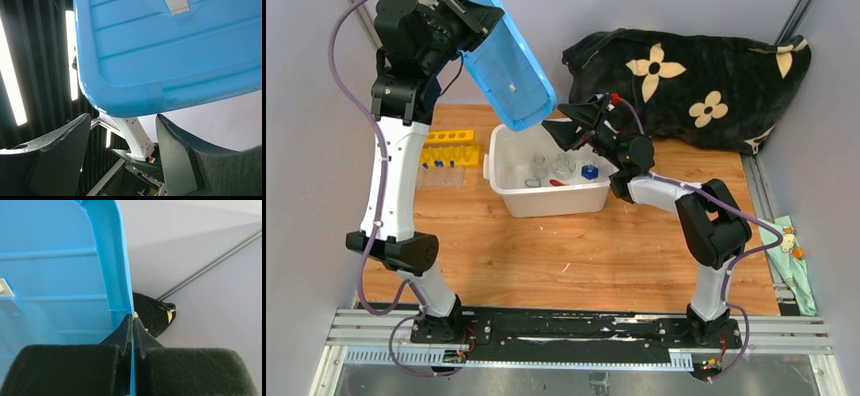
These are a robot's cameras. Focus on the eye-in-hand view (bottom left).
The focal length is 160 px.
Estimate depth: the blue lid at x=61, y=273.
0.149 metres.
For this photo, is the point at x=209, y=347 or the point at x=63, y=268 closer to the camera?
The point at x=63, y=268.
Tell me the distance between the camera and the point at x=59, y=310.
0.165 metres.
